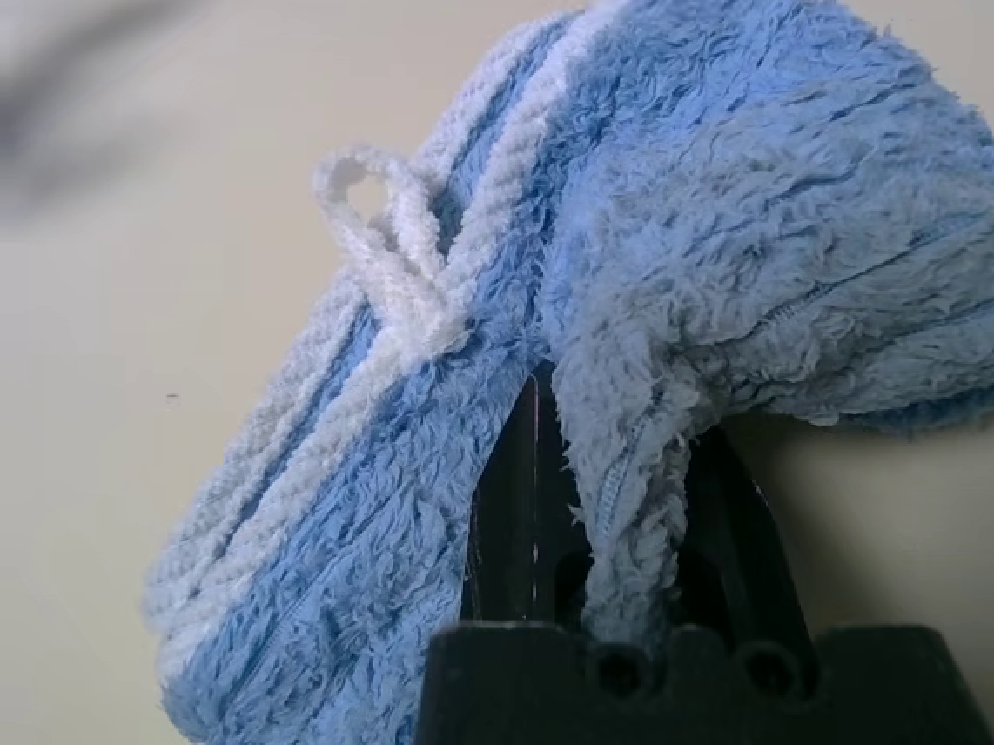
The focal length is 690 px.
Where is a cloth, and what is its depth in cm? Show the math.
Position in the image: (698, 192)
Opposite edges: (150, 620), (955, 98)
Size in the image = √((955 − 150)² + (620 − 98)²) = 959 px
True size ≈ 15.9 cm
Depth = focal length × true size ÷ size in the image = 690 × 15.9 ÷ 959 = 11.4 cm
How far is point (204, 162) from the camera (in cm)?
22.2
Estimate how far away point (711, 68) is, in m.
0.122
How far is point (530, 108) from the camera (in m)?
0.130
